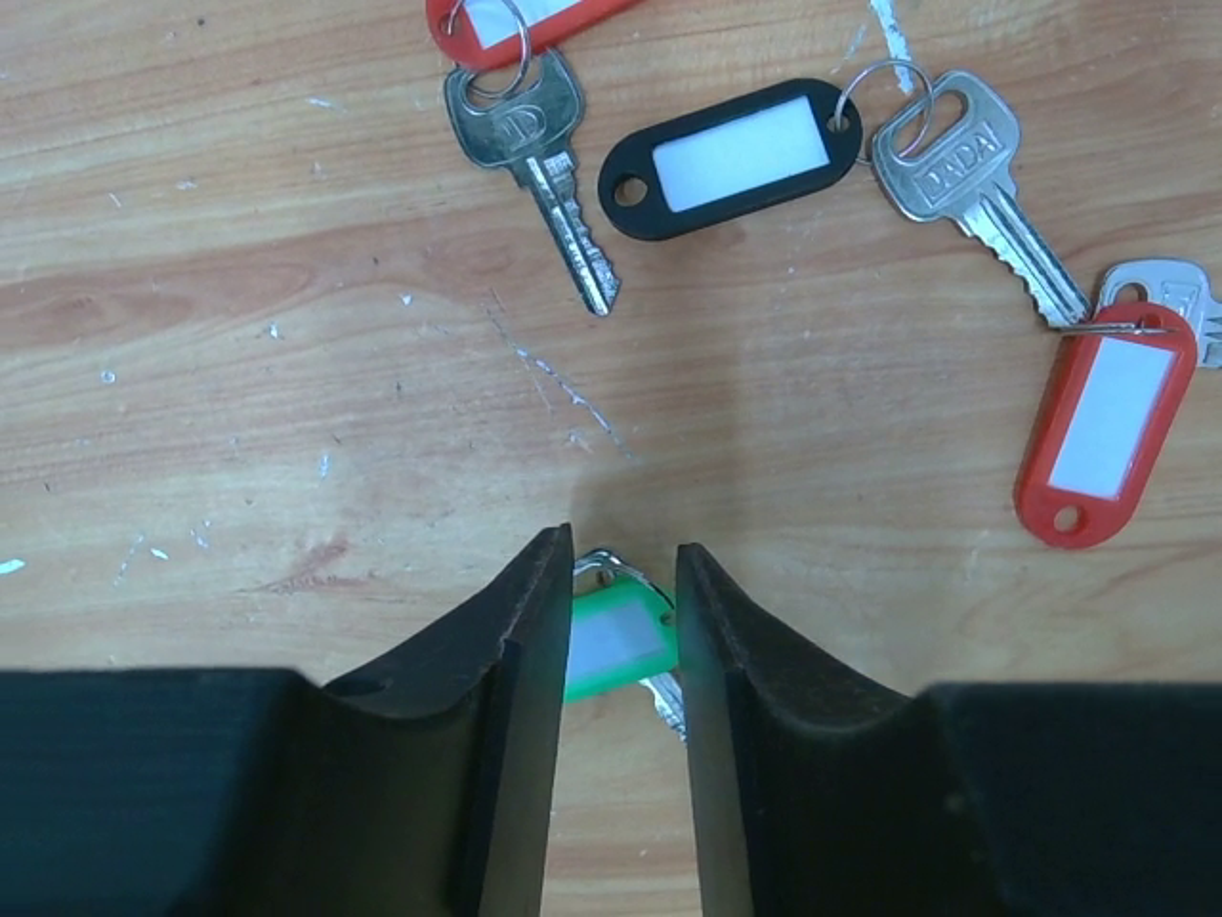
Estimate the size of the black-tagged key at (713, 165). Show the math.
Real size: about 4.8 cm
Opposite edges: (602, 202), (858, 117)
Size in the image = sqrt((858 - 602)^2 + (202 - 117)^2) = 270 px
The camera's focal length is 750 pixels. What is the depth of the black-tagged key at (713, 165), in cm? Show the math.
Distance from the camera = focal length * real size / size in the image = 750 * 4.8 / 270 = 13.3 cm
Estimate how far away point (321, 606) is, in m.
0.167
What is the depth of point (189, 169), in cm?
14.9
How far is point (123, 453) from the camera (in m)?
0.163
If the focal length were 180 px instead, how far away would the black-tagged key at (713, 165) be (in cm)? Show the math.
Distance from the camera = focal length * real size / size in the image = 180 * 4.8 / 270 = 3.2 cm
